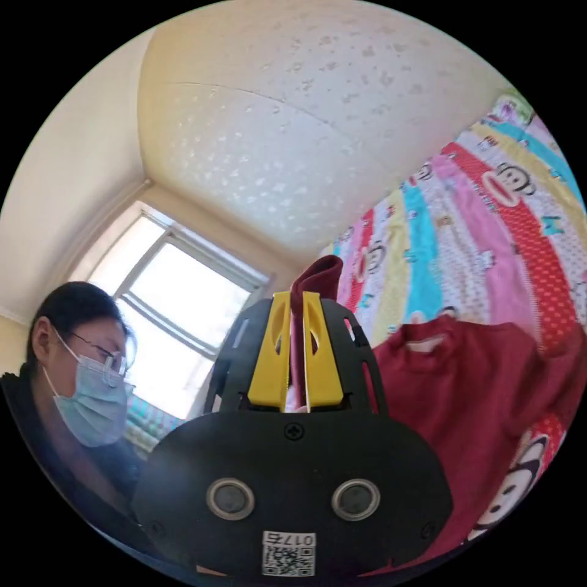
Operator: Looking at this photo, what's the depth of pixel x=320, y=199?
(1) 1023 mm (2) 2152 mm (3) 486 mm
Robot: (1)
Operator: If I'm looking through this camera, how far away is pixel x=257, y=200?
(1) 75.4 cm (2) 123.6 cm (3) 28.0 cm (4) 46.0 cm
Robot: (2)
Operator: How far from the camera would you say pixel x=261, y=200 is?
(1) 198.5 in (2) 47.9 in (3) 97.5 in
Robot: (2)
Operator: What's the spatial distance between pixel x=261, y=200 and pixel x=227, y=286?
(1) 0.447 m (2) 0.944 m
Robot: (2)
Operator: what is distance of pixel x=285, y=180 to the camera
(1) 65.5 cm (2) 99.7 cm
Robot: (2)
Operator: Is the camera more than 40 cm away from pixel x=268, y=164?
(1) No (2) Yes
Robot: (2)
